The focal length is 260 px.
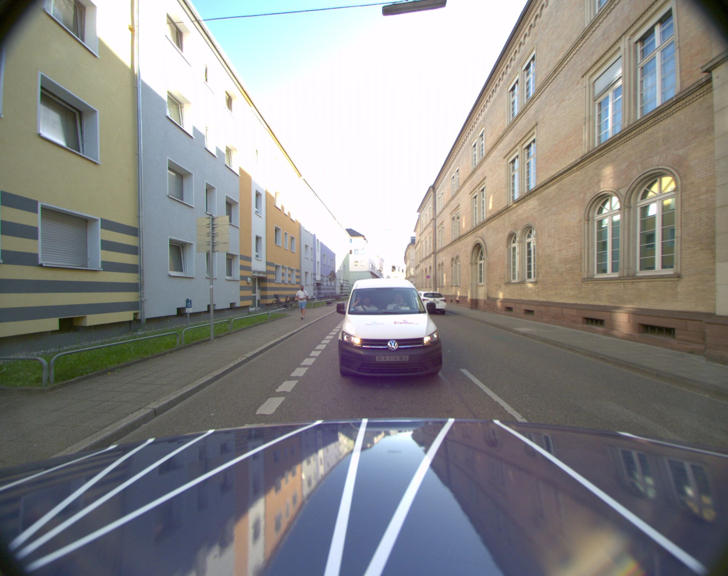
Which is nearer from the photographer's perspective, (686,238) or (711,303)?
(711,303)

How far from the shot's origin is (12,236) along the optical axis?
5.03m

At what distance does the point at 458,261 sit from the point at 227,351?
20.9 m

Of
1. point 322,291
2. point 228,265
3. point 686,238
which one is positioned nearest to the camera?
point 686,238

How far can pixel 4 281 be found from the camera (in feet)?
16.2

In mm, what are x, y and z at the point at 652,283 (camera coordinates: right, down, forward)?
(7288, -183, 6496)

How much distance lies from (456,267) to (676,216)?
680 inches

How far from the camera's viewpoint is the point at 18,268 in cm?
512

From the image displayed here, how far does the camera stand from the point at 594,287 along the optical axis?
836cm

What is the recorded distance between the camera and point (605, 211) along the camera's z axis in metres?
8.18

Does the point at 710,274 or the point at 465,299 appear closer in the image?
the point at 710,274

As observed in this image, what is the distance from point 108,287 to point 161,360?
3.26 meters

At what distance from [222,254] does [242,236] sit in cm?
760

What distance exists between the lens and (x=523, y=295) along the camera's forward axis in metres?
12.4

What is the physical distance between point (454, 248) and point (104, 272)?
2296cm

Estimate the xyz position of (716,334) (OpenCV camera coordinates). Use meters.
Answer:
(6.82, 0.85, 4.96)

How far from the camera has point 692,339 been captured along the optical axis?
5666 millimetres

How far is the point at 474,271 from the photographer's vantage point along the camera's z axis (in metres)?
19.2

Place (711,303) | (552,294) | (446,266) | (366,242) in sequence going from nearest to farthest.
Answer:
(711,303)
(552,294)
(446,266)
(366,242)

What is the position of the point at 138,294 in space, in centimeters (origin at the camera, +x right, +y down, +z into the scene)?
(-676, 12, 761)

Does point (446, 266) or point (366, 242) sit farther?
point (366, 242)

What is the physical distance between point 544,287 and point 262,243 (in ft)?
50.6

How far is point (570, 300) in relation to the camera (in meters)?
9.41
